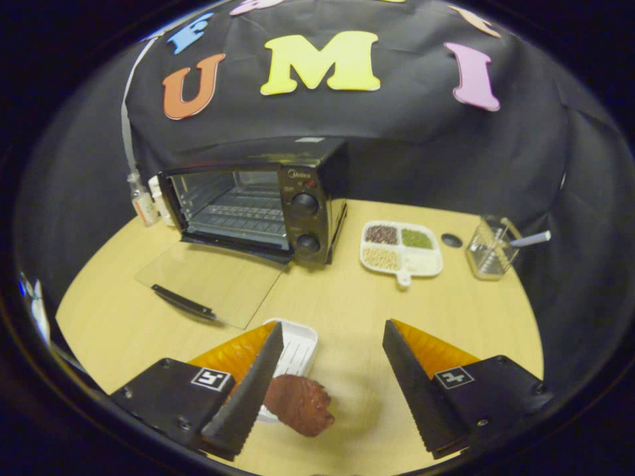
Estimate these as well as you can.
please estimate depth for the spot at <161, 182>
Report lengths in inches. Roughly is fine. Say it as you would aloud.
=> thirteen inches
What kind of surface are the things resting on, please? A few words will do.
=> A light wooden table
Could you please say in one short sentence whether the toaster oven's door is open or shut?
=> The toaster oven's door is open.
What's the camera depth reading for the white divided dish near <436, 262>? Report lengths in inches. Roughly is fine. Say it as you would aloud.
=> thirteen inches
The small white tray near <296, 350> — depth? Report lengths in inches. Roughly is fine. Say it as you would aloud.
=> nine inches
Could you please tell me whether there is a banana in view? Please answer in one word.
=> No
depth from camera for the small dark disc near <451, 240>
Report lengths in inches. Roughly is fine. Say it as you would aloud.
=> sixteen inches
